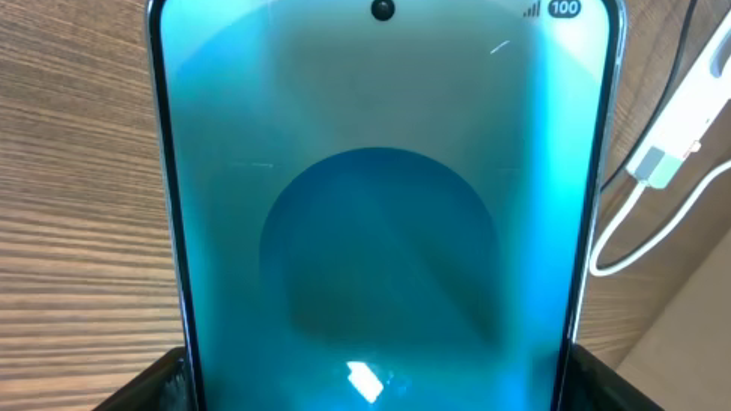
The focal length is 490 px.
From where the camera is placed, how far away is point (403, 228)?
81 millimetres

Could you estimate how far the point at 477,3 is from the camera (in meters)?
0.069

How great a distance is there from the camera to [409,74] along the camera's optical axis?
0.073 m

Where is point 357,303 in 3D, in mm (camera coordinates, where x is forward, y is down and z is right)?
(85, 17, -1)

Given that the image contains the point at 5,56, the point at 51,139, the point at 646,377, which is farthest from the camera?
the point at 646,377

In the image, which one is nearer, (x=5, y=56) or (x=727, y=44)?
(x=5, y=56)

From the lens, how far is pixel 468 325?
0.086m

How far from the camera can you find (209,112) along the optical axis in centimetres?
7.5

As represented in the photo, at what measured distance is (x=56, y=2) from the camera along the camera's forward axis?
165 millimetres

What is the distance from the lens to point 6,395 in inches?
9.37

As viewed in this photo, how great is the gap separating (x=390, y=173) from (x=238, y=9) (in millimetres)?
33

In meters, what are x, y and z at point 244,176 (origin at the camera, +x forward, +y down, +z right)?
(0.077, -0.005, -0.019)

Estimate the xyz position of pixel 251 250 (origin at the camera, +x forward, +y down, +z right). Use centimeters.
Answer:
(8.1, 0.7, -1.9)

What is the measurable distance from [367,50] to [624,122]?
0.390 metres

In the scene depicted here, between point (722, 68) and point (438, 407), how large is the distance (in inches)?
16.54

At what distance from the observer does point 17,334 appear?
22.4 centimetres

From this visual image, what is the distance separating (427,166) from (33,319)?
0.738ft

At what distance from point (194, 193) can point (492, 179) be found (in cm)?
4.7

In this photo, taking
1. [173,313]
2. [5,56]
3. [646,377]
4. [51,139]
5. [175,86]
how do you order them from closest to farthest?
[175,86], [5,56], [51,139], [173,313], [646,377]

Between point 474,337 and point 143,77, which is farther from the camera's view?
point 143,77

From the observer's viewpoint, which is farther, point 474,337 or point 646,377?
point 646,377

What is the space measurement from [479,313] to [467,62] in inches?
1.67

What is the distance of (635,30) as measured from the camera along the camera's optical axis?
0.336 m
